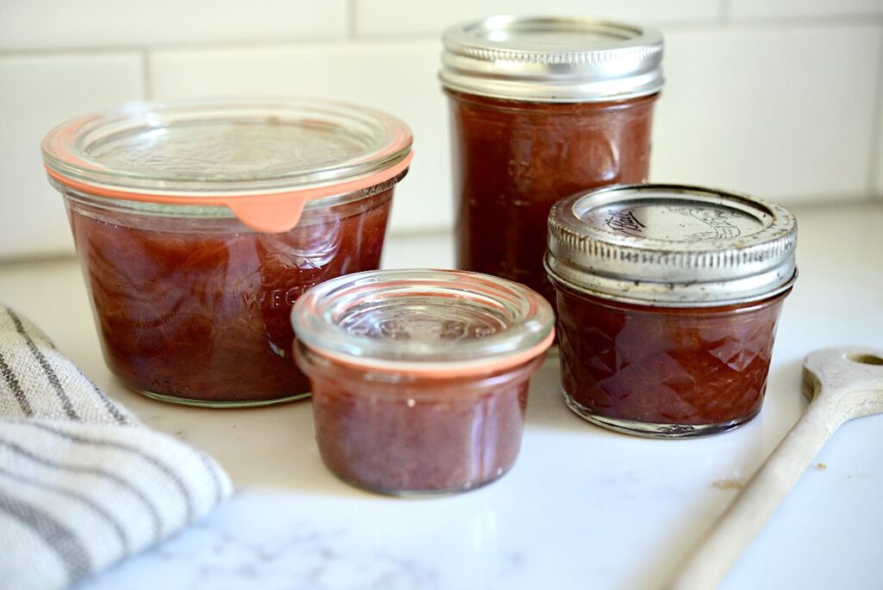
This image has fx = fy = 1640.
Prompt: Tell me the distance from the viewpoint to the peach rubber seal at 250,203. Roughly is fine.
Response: Maybe 46 cm.

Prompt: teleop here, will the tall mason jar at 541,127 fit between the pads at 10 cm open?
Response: yes

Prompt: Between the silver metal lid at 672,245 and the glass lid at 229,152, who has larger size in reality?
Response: It'd be the glass lid.

